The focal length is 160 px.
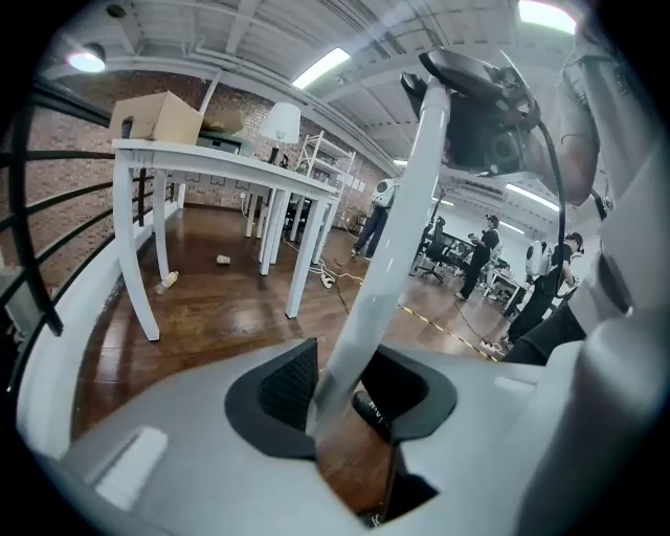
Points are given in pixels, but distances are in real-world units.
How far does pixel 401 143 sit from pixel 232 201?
4.47m

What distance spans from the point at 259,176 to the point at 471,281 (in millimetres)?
3436

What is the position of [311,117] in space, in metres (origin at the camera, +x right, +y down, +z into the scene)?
(-0.538, -3.256, 2.764)

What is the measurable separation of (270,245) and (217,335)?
729 millimetres

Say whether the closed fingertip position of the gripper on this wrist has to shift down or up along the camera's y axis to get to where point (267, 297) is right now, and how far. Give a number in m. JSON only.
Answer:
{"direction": "down", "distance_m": 0.183}

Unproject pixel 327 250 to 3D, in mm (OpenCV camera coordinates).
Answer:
(-134, -202, 2495)

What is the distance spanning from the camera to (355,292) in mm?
1505

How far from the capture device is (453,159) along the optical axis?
131 mm

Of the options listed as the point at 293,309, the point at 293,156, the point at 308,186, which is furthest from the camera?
the point at 293,156

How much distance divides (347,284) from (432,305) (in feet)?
4.00

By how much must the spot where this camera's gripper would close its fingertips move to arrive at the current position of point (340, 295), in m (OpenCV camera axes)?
(0.038, 0.233, 1.263)

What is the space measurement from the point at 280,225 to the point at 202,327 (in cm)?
101.3

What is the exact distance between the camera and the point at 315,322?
963mm

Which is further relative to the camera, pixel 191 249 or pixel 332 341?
pixel 191 249

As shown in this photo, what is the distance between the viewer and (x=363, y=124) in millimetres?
3270

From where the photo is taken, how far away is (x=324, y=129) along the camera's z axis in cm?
310.8

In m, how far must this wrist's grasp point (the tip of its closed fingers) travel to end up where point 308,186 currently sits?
0.63

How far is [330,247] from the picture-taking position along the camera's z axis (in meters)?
2.70

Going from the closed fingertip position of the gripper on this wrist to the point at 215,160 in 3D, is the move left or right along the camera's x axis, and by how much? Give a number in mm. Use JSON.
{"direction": "left", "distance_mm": 372}

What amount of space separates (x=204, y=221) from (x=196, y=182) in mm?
1788

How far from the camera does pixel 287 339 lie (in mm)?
771

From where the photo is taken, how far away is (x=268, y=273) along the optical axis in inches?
50.83

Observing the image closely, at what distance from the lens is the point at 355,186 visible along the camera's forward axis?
4.54 meters

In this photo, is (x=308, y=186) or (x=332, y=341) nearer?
(x=308, y=186)

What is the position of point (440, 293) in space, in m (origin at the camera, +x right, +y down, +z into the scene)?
(1.766, 0.513, 2.363)

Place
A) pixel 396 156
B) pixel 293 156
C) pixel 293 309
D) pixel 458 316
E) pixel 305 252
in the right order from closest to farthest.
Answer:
pixel 305 252
pixel 293 309
pixel 458 316
pixel 293 156
pixel 396 156

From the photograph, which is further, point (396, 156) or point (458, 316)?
point (396, 156)
